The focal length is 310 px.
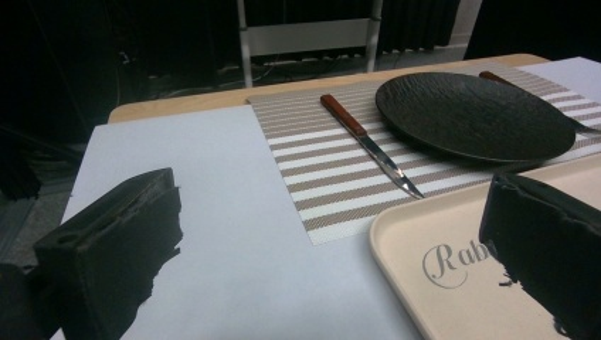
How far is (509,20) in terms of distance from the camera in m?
1.292

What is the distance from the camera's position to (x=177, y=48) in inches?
64.01

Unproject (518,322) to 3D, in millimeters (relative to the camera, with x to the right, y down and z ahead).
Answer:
(129, 90, 180)

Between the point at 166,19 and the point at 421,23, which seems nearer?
the point at 166,19

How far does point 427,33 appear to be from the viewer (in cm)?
236.2

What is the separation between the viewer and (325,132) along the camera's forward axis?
0.348 meters

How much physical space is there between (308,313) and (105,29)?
4.376 ft

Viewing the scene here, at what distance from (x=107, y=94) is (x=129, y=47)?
1.905 feet

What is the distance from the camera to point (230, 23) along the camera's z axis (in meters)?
1.816

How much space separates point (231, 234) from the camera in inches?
9.24

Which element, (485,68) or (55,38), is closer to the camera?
(485,68)

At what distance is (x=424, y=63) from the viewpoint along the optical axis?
2.275 metres

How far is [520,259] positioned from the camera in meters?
0.075

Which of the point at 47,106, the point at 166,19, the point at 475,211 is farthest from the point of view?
the point at 166,19

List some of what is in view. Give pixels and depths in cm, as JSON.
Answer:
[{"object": "knife", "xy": [369, 145], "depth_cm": 32.1}]

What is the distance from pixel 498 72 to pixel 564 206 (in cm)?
54.0

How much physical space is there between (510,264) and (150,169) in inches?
11.62

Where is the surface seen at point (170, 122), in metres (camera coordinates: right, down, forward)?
(-0.153, -0.056, 0.365)
